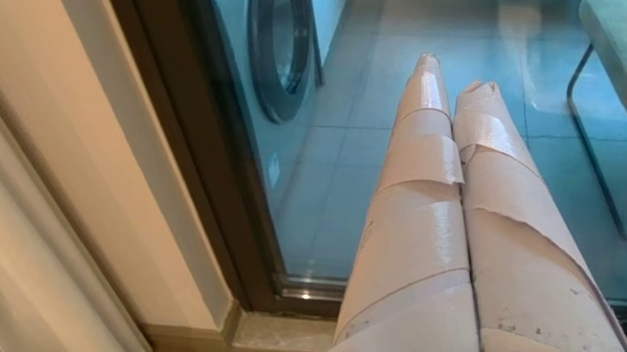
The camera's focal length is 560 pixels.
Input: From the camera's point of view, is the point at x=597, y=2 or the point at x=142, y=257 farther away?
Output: the point at x=142, y=257
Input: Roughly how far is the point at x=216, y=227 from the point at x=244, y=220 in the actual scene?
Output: ~6.0 centimeters
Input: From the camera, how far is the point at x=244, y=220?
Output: ~115.4 centimeters
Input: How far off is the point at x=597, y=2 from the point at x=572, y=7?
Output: ~3.4 centimeters
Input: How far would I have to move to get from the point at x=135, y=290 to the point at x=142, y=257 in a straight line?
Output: ~13.2 centimeters
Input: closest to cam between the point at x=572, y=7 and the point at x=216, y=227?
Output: the point at x=572, y=7
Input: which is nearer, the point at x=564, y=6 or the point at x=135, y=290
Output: the point at x=564, y=6
